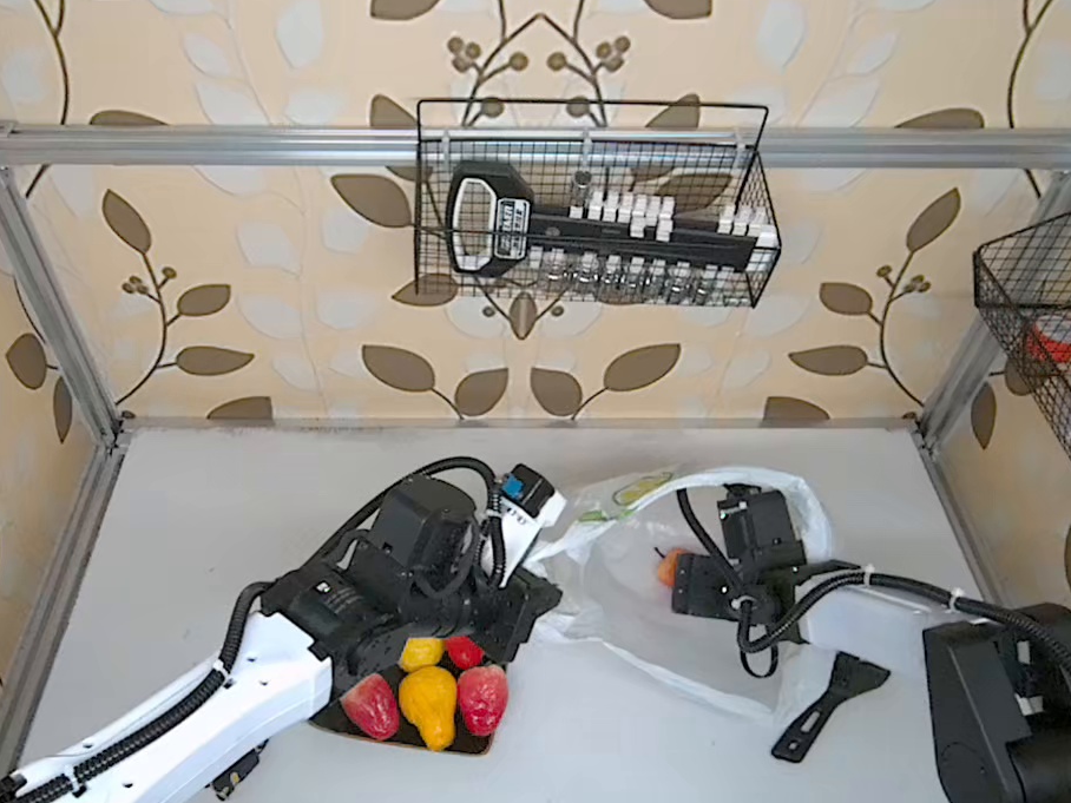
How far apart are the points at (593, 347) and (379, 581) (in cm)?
66.7
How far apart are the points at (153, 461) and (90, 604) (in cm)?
23.8
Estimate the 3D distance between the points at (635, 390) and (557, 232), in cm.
39.9
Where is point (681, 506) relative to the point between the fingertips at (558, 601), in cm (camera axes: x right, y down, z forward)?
12.2, -8.5, 5.5
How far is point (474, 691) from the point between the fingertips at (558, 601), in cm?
19.6
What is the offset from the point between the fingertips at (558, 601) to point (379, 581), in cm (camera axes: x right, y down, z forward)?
-14.2, -3.1, -16.8
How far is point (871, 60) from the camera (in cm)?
87.7
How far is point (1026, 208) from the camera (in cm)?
100.4
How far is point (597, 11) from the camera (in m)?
0.849
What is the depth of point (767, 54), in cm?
87.7
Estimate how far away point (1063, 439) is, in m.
0.787
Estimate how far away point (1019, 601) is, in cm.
108.9
